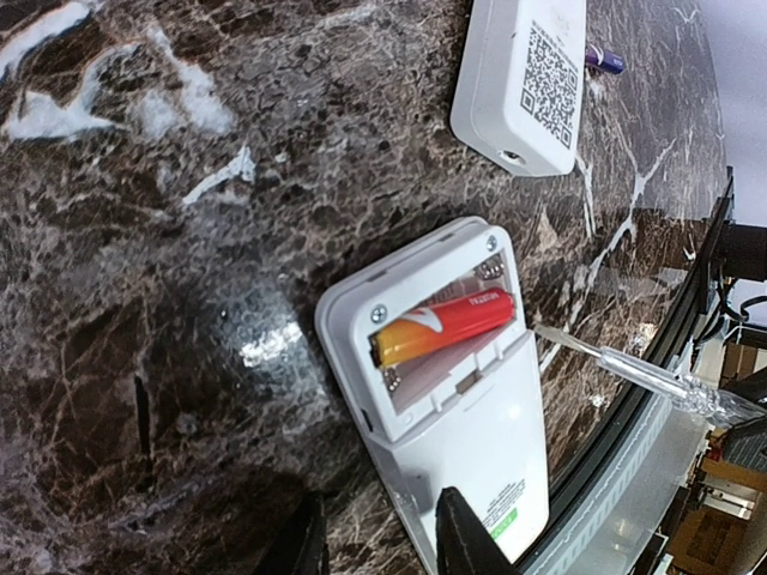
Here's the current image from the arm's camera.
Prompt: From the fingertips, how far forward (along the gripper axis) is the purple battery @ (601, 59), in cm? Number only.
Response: 9.7

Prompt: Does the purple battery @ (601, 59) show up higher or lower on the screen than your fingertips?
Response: higher

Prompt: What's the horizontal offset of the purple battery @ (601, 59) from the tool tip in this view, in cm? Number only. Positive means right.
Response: +9.0

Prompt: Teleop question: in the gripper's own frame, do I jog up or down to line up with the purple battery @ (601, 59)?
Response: up

